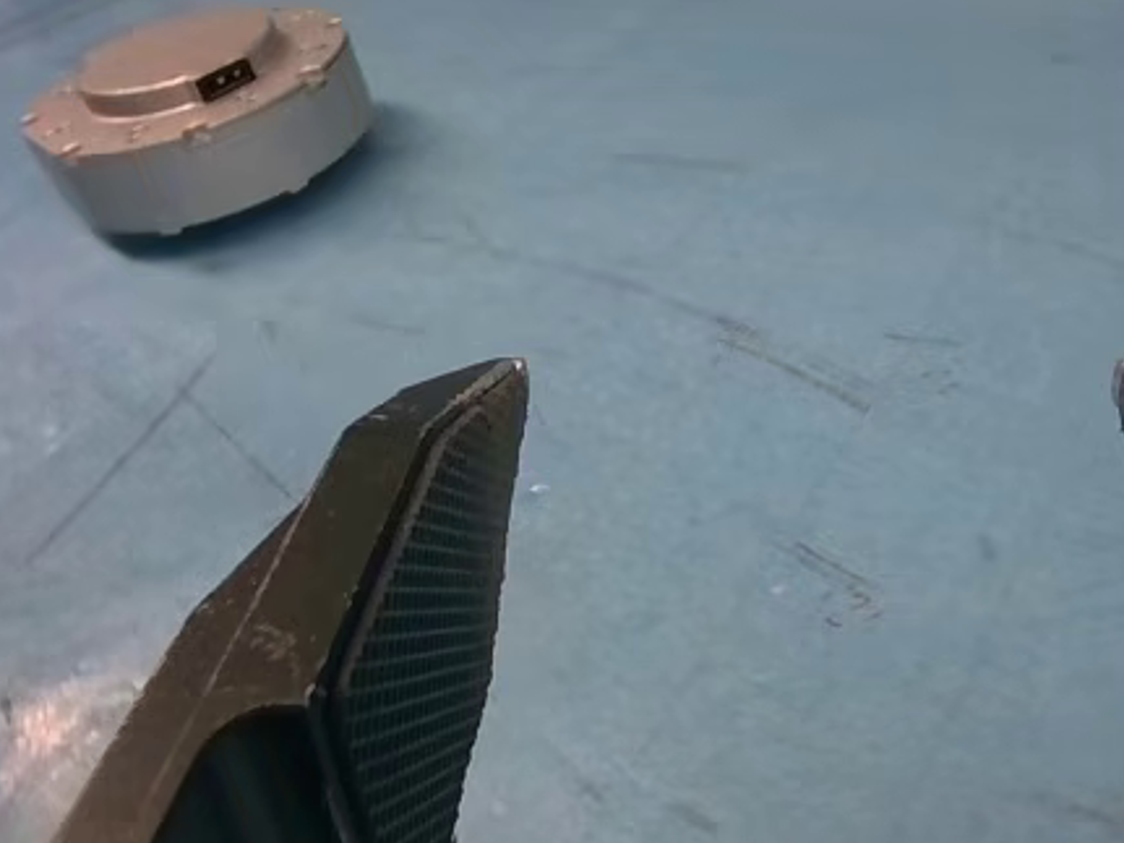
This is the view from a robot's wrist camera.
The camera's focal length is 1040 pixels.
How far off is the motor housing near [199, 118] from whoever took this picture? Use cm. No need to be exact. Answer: 27
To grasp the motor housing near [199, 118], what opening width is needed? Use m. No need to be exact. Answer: 0.09
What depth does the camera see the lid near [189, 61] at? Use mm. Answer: 286
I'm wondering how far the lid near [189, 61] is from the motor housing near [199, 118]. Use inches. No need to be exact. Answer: 1
